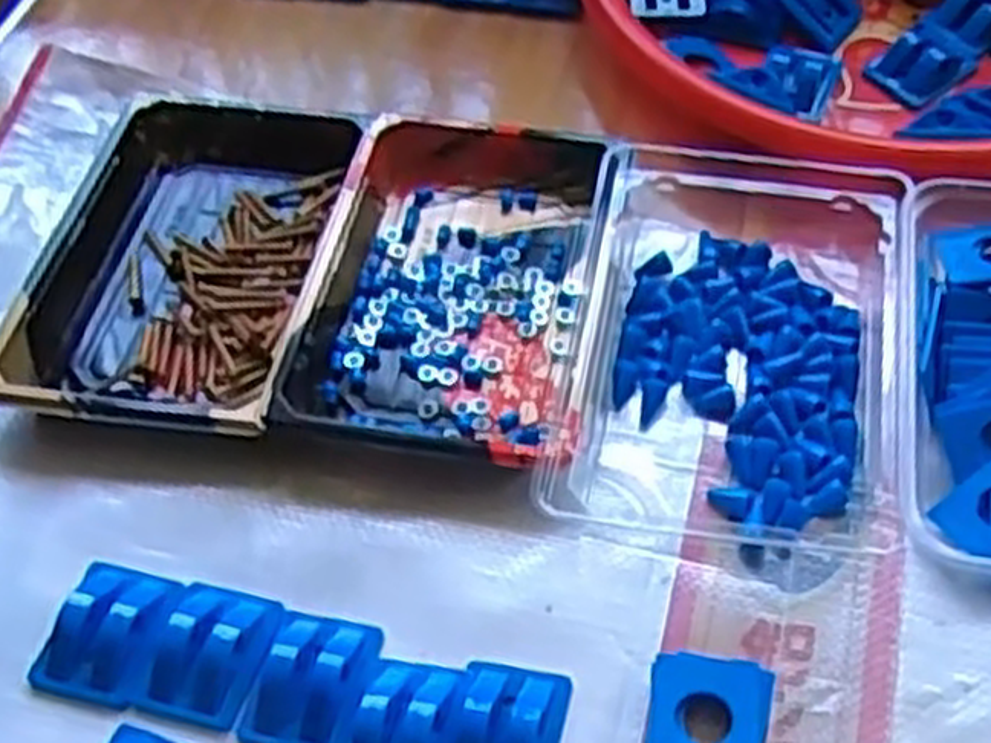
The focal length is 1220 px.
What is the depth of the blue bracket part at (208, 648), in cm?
38.3
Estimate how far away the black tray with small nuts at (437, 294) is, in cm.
46.3
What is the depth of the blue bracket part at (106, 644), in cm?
38.7
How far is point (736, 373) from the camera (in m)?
0.44
